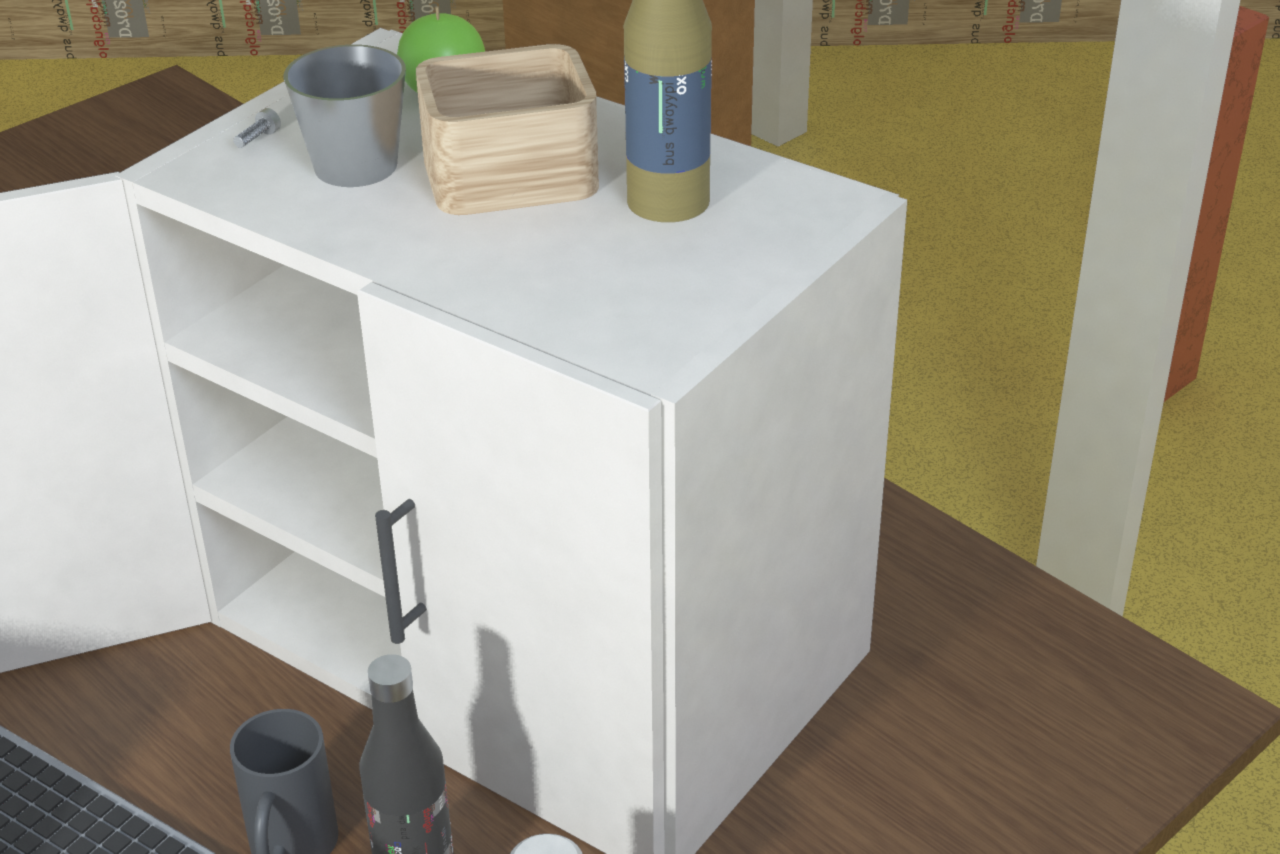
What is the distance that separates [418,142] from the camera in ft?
4.80

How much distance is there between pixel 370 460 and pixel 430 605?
21.2 cm

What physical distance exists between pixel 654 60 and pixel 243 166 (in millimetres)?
344

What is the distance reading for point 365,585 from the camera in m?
1.52

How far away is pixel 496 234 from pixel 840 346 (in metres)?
0.26

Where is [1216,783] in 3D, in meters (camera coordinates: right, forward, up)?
(0.465, 1.549, -0.287)

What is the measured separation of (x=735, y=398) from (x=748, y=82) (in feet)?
5.87

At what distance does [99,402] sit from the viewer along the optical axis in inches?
60.18

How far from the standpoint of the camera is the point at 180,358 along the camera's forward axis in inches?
59.35

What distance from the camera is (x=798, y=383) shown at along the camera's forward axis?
1341 mm

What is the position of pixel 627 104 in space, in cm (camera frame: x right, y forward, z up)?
(-0.9, 133.2, 22.4)

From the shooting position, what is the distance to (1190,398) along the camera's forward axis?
9.715ft

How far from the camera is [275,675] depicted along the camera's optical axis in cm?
164.7

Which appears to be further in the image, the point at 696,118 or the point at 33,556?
the point at 33,556

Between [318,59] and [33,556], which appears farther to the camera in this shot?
[33,556]

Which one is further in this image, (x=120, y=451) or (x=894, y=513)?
(x=894, y=513)

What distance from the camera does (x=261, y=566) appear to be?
1714 millimetres
